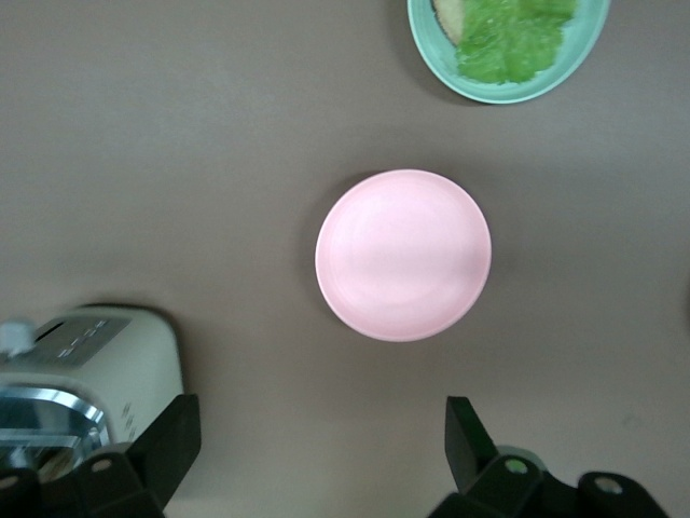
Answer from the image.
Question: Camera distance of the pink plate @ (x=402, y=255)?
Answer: Roughly 494 millimeters from the viewpoint.

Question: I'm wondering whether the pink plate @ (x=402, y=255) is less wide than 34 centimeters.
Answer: yes

